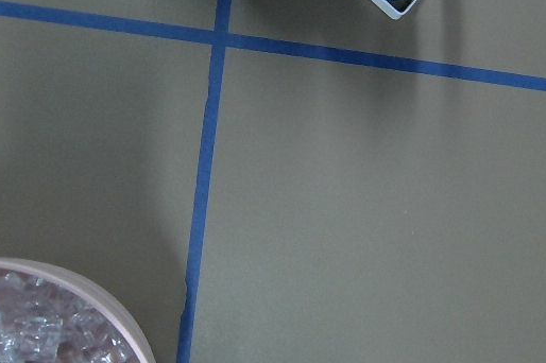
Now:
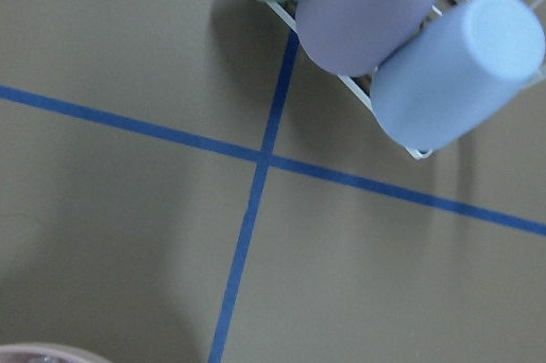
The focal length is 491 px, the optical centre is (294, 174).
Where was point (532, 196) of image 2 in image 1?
[532, 49]
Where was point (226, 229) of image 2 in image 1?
[188, 123]
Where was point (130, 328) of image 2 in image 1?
[98, 239]
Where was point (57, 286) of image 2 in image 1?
[14, 202]
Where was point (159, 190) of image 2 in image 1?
[107, 87]
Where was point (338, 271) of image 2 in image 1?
[317, 155]
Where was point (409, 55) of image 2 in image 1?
out of view
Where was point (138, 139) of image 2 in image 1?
[74, 32]
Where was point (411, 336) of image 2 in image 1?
[405, 218]
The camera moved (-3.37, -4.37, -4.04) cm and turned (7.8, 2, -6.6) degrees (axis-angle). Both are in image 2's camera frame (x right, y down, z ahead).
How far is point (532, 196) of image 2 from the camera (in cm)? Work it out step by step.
In image 1: (532, 49)
Lens distortion: small
Corrected for the turn = (532, 49) rotated by (-7.8, -2, 6.6) degrees = (515, 145)
Parallax in y = 145 - 196 = -51 px
Pixels from centre = 145 - 174 = -29 px
Depth = (focal length · move down - pixels from centre · move ahead) / parallax = (491 · (-4.37) - (-29) · (-4.04)) / (-51) = (-2145.67 - 117.16) / (-51) = -2262.83 / (-51) = 44.4 cm
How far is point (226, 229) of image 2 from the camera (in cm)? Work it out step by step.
In image 1: (188, 123)
Lens distortion: small
Corrected for the turn = (188, 123) rotated by (-7.8, -2, 6.6) degrees = (173, 177)
Parallax in x = 173 - 226 = -53 px
Pixels from centre = 173 - 294 = -121 px
Depth = (focal length · move right - pixels from centre · move ahead) / parallax = (491 · (-3.37) - (-121) · (-4.04)) / (-53) = (-1654.67 - 488.84) / (-53) = -2143.51 / (-53) = 40.4 cm
